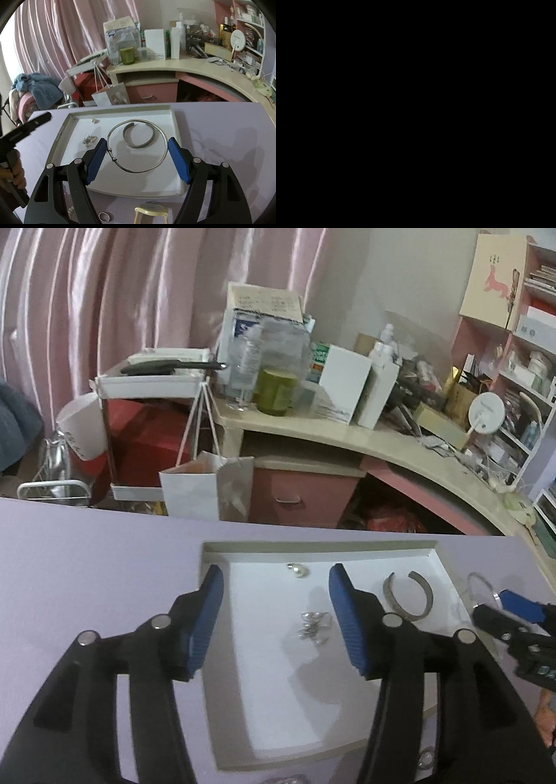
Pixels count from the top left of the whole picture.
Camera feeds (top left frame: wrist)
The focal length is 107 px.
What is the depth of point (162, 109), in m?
0.246
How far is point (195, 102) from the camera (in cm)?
26.5
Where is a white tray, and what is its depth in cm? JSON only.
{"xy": [176, 124], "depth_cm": 20.1}
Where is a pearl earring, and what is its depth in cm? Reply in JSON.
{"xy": [94, 120], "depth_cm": 27.4}
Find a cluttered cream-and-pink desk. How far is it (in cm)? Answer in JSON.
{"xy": [181, 63], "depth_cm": 49.7}
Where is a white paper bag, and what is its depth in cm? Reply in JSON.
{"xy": [112, 94], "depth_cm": 56.0}
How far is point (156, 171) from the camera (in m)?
0.164
